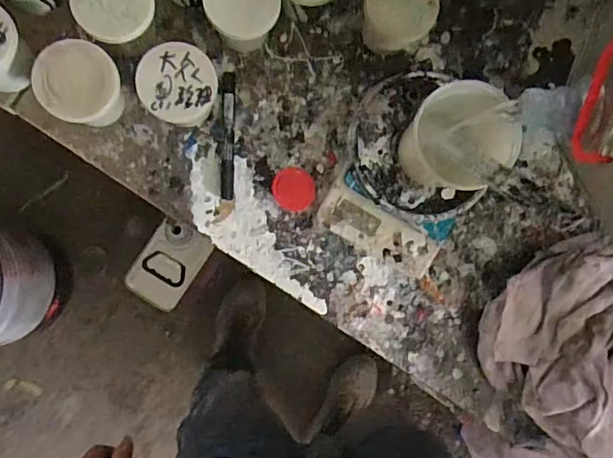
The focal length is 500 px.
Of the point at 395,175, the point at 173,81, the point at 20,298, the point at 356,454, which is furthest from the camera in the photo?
the point at 356,454

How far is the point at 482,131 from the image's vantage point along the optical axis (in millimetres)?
459

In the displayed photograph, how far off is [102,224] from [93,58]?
82.2 cm

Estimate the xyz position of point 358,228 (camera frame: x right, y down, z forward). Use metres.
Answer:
(0.055, -0.001, 0.537)

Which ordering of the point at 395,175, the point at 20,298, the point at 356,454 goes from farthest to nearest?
1. the point at 356,454
2. the point at 20,298
3. the point at 395,175

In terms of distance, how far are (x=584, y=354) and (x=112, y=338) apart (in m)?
1.060

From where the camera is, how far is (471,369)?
556mm

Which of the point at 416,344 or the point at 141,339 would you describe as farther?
the point at 141,339

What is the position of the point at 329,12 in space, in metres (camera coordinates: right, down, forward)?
(0.025, -0.239, 0.554)

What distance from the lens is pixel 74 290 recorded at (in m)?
1.217

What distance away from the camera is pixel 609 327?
1.682ft

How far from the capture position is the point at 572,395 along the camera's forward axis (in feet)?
1.609

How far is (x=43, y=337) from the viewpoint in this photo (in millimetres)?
1209

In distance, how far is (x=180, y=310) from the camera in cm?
120.5

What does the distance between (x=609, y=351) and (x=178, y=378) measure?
3.127 feet

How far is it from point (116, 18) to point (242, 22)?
0.117 meters

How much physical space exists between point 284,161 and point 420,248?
17.3cm

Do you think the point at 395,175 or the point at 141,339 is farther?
the point at 141,339

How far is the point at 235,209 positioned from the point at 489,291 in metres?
0.295

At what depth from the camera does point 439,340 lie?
55.5 centimetres

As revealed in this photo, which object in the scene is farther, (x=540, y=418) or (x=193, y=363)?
(x=193, y=363)

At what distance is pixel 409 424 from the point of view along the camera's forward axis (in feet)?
3.991

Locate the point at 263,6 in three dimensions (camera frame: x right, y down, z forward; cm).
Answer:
(-4.2, -21.6, 48.6)
